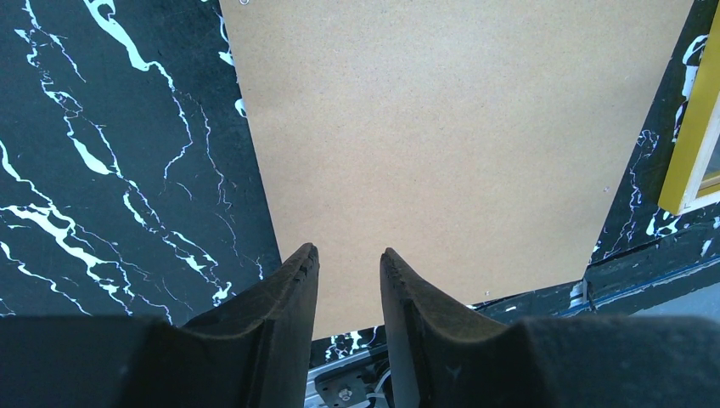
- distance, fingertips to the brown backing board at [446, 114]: 14.7 cm
